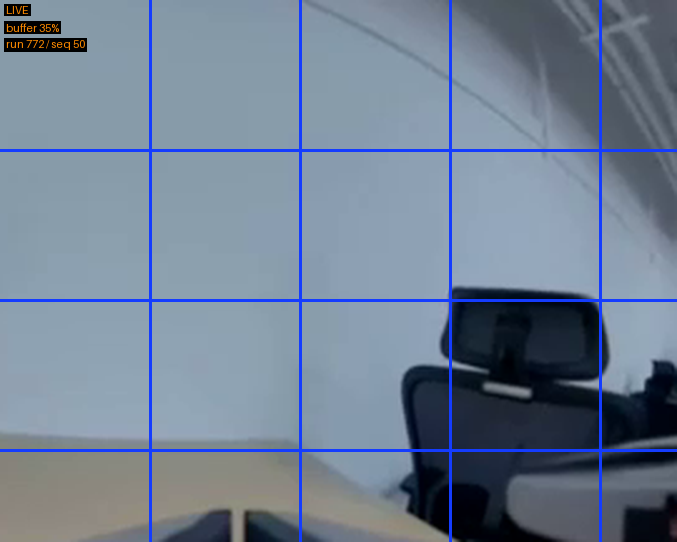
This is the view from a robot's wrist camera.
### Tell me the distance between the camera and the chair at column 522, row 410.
Around 74.5 centimetres.

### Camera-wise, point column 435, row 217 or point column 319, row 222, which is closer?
Point column 319, row 222, by the look of it.

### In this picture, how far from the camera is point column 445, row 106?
Estimated at 153.7 centimetres.

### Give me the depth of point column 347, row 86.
122.2 centimetres from the camera.

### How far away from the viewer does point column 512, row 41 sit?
That's 203.1 centimetres.

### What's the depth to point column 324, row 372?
Around 106.1 centimetres.

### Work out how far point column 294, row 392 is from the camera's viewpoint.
99.6 centimetres or so.

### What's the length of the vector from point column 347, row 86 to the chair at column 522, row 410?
About 103.8 centimetres, straight-line.

